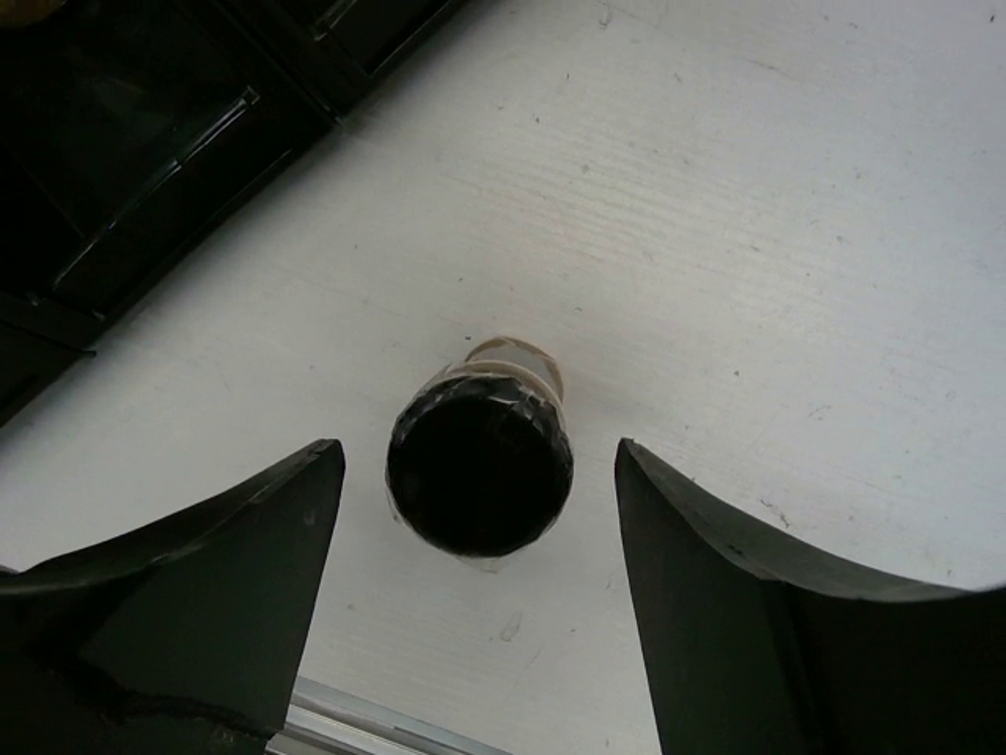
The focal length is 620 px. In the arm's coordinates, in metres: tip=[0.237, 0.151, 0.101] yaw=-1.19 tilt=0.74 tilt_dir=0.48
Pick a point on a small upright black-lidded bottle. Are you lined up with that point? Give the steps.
Small upright black-lidded bottle: pixel (480, 464)
Where the gripper would land if lowered straight down: (477, 455)
Gap right in the image: about 0.003 m
Gap up in the image: about 0.003 m
Image right, in the arm's axes = (cos(yaw), sin(yaw)) = (cos(-1.19), sin(-1.19)) = (0.372, -0.928)
Image up, in the arm's axes = (-sin(yaw), cos(yaw)) = (0.928, 0.372)
Move = gap right * image right + gap up * image up = 0.003 * (0.372, -0.928) + 0.003 * (0.928, 0.372) = (0.004, -0.002) m
New position = tip + move = (0.237, 0.151) + (0.004, -0.002) = (0.241, 0.149) m
Length of the move = sqrt(0.004^2 + (-0.002)^2) = 0.004 m
Lined up (within 0.02 m)? 0.004 < 0.02, so yes
